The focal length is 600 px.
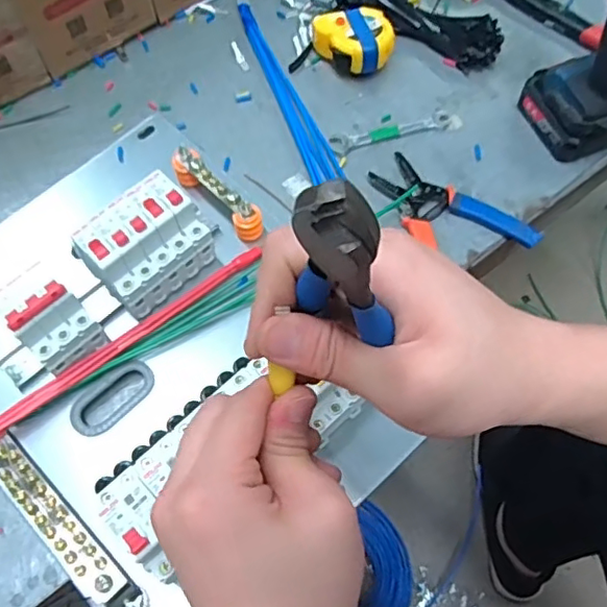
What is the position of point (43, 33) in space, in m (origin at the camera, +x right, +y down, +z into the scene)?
(-0.258, -0.261, 0.634)

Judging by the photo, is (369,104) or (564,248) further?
(564,248)

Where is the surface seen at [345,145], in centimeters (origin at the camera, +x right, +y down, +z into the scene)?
(4.2, -15.3, 62.5)

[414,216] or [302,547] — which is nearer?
[302,547]

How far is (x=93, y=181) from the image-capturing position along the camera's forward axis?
60.2 centimetres

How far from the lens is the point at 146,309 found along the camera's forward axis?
1.704 ft

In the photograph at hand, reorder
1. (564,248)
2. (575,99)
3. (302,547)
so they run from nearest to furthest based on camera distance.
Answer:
(302,547) → (575,99) → (564,248)

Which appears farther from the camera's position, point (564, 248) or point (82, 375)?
point (564, 248)

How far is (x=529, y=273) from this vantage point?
1.110m

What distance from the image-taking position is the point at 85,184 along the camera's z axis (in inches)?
23.67

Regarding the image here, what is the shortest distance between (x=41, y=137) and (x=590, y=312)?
0.923 meters

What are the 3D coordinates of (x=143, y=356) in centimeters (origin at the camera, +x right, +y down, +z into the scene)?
(-13.6, 4.7, 50.7)

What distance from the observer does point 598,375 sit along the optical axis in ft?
0.829

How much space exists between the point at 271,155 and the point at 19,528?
413 mm

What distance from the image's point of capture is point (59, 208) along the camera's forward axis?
1.943 feet

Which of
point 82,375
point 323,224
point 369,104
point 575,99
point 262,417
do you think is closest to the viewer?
point 323,224

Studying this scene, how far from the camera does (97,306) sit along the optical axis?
53.8 centimetres

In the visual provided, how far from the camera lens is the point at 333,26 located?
0.658m

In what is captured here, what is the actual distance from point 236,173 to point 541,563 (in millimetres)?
622

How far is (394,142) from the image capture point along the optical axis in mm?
626

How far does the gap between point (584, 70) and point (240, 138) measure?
0.324m

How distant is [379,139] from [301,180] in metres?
0.091

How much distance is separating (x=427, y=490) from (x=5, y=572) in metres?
0.609
